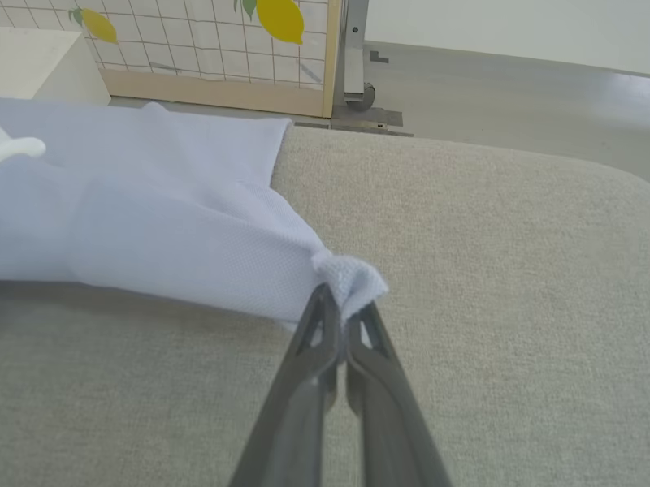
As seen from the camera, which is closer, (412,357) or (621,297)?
(412,357)

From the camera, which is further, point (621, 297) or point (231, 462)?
point (621, 297)

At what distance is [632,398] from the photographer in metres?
0.21

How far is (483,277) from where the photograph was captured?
0.25m

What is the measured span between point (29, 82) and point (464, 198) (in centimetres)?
74.0

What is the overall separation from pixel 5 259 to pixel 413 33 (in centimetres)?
91.2

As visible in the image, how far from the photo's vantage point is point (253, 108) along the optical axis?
0.87 m

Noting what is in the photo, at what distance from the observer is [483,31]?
2.848ft

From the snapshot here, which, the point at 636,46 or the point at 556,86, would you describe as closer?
the point at 636,46

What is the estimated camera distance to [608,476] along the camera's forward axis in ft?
0.62

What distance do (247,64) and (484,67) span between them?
618 mm

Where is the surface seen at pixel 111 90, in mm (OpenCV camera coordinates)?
(-453, -326, 860)

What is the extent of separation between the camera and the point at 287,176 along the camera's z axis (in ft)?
0.94

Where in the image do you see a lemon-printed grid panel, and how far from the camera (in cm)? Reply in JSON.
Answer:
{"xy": [172, 23], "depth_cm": 72.8}

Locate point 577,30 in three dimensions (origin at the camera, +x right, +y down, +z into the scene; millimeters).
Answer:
(534, -452, 846)

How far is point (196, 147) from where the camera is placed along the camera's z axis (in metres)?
0.28

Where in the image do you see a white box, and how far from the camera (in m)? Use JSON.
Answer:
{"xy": [9, 66], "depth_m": 0.691}

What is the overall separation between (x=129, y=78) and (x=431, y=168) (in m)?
0.77

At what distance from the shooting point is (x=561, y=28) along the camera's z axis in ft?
2.79
